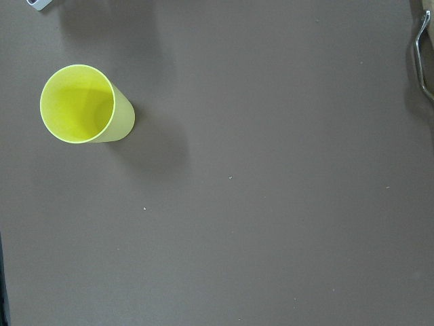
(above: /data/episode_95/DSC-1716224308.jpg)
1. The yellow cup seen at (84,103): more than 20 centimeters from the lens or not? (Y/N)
Y
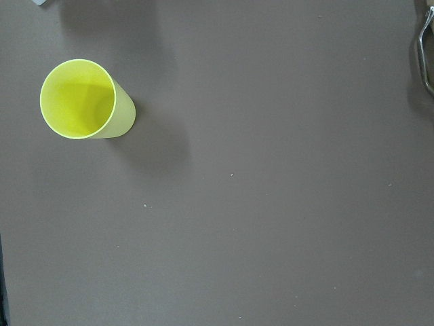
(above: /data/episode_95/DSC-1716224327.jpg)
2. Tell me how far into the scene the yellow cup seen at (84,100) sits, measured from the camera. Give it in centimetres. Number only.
35.1
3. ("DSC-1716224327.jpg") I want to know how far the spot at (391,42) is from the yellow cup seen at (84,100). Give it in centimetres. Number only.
34.4
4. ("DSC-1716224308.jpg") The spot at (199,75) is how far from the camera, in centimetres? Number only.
36.6
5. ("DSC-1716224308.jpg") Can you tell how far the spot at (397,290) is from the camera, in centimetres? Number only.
34.0
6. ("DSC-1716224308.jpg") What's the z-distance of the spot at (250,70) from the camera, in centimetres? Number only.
36.1
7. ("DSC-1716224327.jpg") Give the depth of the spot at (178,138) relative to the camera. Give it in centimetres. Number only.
36.4
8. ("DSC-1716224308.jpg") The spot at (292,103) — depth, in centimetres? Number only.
35.5
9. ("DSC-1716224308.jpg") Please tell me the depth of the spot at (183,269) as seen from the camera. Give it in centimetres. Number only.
36.2
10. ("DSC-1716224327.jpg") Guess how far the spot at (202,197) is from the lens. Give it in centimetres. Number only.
35.9
